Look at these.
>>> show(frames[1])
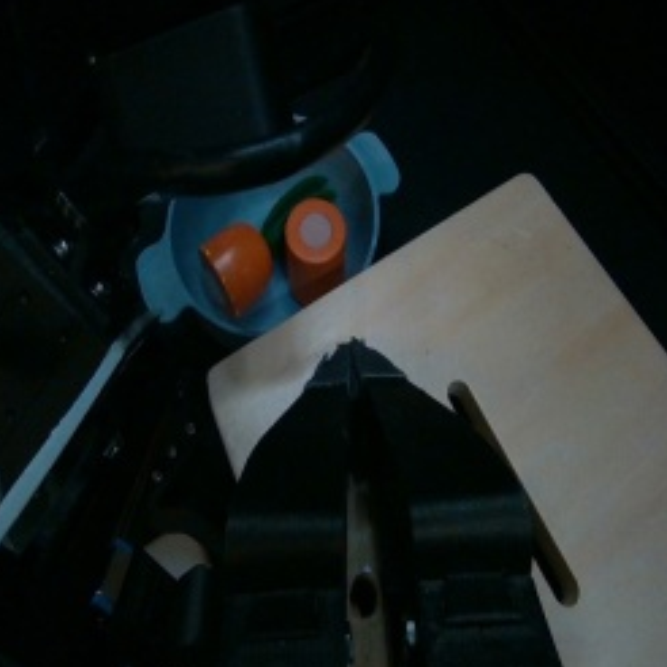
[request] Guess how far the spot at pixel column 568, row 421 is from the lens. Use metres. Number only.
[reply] 0.118
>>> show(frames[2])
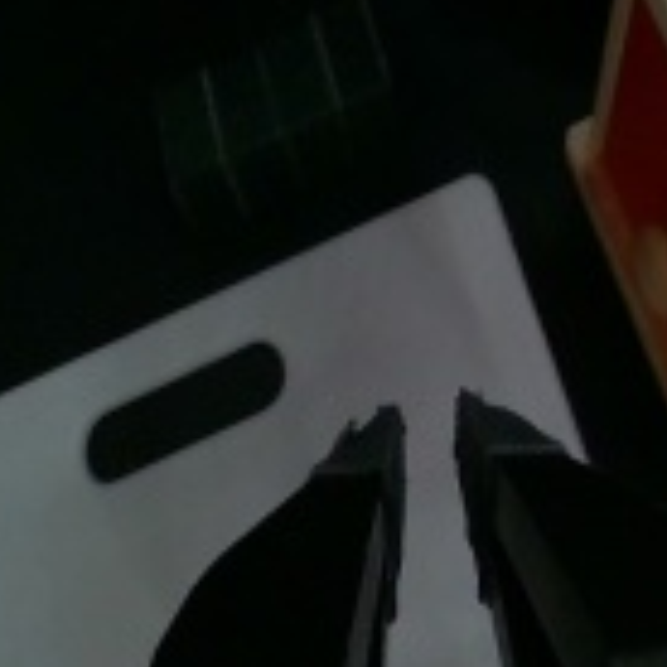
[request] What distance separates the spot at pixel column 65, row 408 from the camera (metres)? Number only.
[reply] 0.314
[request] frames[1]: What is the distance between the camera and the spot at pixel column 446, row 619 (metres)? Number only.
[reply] 0.068
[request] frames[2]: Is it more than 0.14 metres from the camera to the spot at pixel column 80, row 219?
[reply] yes
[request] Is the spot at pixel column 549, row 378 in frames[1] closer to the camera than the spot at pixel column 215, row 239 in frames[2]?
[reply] yes
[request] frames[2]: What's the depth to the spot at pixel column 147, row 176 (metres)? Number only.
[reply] 0.345
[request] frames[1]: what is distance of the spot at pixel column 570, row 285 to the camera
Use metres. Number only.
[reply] 0.132
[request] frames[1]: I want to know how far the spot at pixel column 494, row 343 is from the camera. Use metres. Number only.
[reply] 0.128
